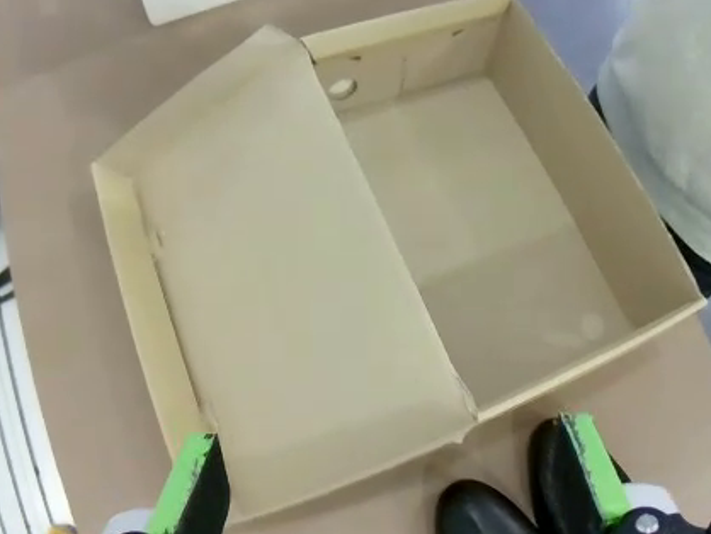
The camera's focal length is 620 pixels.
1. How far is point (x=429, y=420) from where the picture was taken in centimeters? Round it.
The depth is 39 centimetres.
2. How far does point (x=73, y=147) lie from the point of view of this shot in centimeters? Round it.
That's 57 centimetres.
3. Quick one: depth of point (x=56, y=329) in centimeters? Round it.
Depth: 51 centimetres.
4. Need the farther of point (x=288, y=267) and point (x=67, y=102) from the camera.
Farther: point (x=67, y=102)
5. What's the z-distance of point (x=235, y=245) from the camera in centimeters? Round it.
49 centimetres or so.
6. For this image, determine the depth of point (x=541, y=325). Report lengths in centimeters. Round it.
Point (x=541, y=325) sits about 53 centimetres away.
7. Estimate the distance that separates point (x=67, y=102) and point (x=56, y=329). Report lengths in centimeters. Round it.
Roughly 25 centimetres in a straight line.
